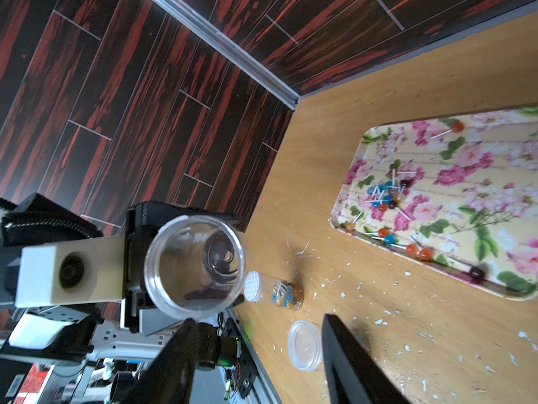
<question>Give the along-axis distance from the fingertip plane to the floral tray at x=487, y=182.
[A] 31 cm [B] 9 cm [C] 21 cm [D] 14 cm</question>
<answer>[C]</answer>
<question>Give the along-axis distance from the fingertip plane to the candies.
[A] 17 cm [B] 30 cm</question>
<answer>[B]</answer>
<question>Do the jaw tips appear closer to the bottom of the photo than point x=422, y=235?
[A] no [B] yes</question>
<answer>[B]</answer>
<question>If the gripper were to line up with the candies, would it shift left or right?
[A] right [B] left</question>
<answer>[A]</answer>
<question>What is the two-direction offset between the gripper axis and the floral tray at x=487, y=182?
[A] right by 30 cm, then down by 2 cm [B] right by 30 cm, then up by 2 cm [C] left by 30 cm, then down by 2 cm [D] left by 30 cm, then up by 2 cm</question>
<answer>[A]</answer>
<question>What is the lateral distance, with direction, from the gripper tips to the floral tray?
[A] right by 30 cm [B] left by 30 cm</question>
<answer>[A]</answer>
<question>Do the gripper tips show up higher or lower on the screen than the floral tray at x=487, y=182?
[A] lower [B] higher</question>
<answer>[A]</answer>
